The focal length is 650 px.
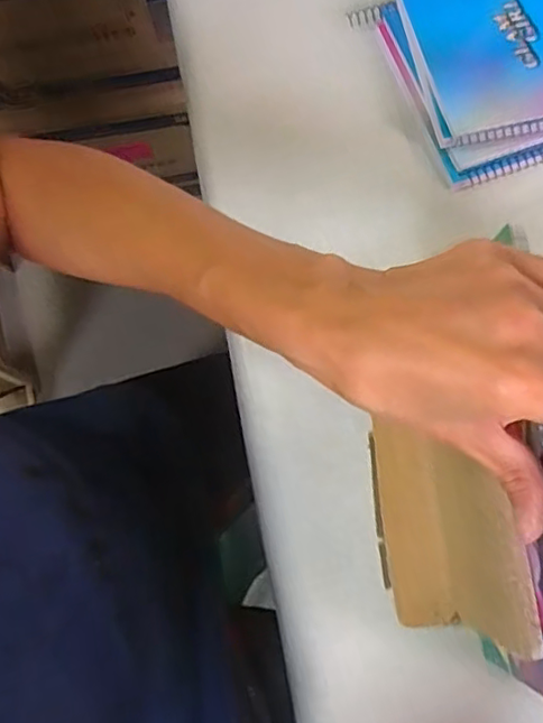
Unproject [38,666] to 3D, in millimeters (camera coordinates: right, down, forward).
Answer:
(-97, 126, 301)

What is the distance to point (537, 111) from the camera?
43.2cm

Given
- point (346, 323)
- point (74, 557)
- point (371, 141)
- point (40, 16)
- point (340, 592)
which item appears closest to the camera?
point (346, 323)

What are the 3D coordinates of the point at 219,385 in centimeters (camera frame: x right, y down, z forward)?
(-4.6, 1.7, 60.5)

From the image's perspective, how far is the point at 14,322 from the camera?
1365 mm

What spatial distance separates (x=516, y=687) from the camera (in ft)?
1.232

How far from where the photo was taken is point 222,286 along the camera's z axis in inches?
10.99

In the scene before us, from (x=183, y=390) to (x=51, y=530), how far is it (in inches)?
10.51

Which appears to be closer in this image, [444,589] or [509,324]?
[509,324]

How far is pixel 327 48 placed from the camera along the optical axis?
48.0cm

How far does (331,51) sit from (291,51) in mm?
32

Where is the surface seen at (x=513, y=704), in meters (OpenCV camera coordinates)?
(0.134, 0.184, 0.377)

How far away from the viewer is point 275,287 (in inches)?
10.66

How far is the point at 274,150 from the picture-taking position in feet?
1.583

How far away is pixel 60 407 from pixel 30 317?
0.876 m

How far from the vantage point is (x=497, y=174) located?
0.445 m

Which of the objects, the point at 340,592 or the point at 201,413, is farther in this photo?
the point at 201,413

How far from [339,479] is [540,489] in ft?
0.564

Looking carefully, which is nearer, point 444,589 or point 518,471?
point 518,471

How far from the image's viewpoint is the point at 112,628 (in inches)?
14.79

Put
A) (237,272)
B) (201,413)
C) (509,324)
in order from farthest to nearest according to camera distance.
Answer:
(201,413), (237,272), (509,324)

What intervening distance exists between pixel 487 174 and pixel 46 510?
0.352m

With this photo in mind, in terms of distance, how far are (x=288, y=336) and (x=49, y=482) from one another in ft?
0.551
